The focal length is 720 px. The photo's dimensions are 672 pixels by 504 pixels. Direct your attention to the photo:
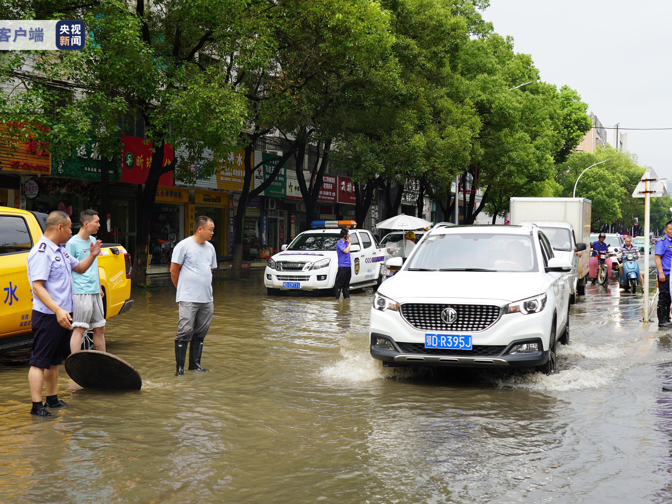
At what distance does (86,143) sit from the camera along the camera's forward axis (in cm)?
1761

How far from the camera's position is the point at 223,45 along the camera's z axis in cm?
1852

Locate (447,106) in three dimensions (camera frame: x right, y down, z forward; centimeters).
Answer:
(461, -601, 2978)

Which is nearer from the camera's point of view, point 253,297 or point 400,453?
point 400,453

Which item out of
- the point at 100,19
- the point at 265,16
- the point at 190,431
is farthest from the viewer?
the point at 265,16

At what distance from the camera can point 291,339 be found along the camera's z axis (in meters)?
11.0

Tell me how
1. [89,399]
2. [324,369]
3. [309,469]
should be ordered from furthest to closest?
1. [324,369]
2. [89,399]
3. [309,469]

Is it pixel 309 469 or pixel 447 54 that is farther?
pixel 447 54

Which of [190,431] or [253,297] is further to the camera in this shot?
[253,297]

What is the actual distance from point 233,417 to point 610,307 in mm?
12202

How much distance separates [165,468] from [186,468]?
14 centimetres

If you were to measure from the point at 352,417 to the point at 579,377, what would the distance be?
304 cm

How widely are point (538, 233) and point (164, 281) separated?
623 inches

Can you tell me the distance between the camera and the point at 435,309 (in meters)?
7.25

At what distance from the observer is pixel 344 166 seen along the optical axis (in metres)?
27.7

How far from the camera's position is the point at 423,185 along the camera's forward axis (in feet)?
114

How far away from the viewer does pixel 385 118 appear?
87.0 ft

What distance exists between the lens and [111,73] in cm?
1613

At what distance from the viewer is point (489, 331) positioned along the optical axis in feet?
23.3

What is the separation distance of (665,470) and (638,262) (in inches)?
1238

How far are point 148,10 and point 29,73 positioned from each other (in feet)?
12.4

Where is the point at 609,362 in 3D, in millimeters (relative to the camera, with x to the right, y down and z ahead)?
(3428, 1393, 8998)

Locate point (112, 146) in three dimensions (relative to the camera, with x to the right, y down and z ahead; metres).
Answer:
(-5.60, -2.63, 18.07)
